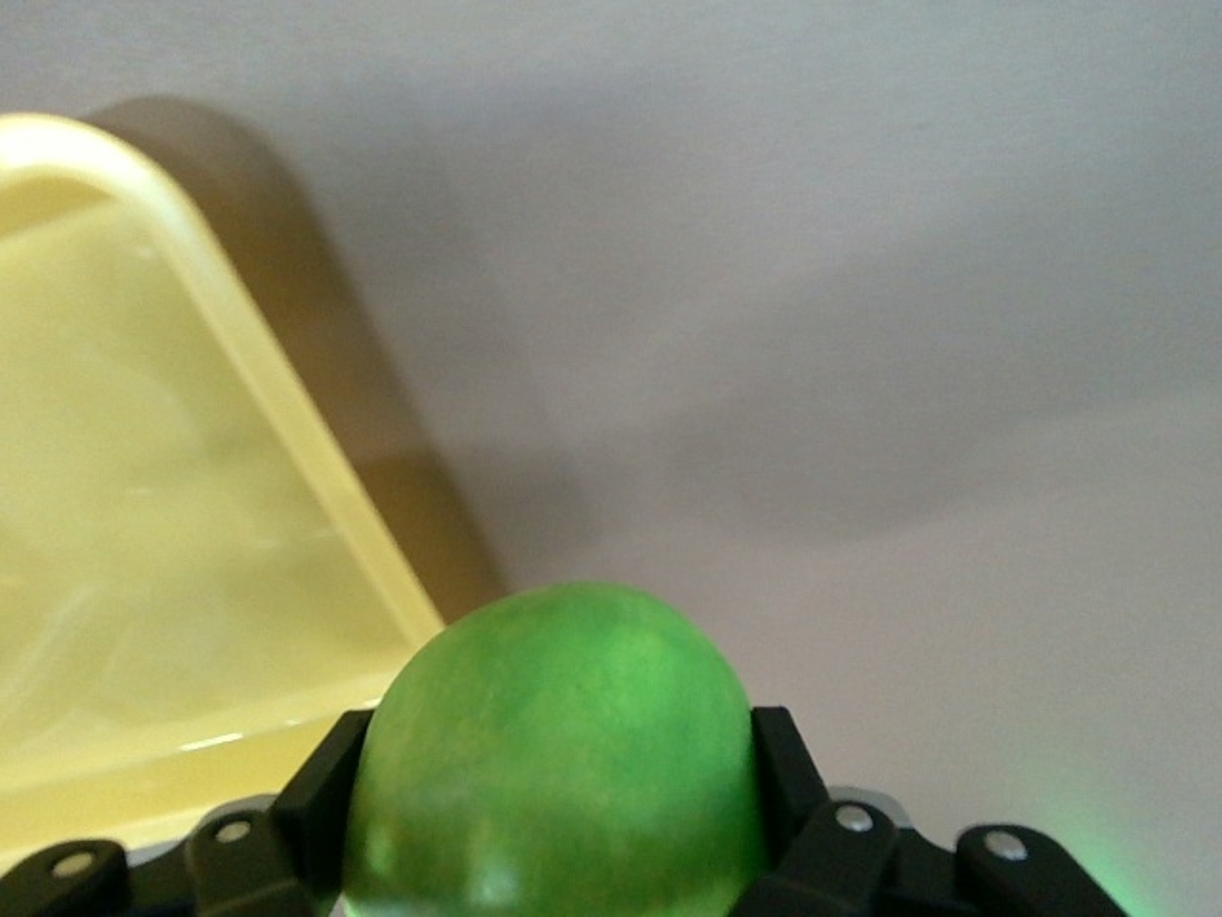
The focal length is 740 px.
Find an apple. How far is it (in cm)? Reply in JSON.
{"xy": [558, 759], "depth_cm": 11.6}
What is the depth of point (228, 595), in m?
0.291
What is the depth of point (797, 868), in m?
0.094
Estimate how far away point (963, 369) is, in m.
0.245
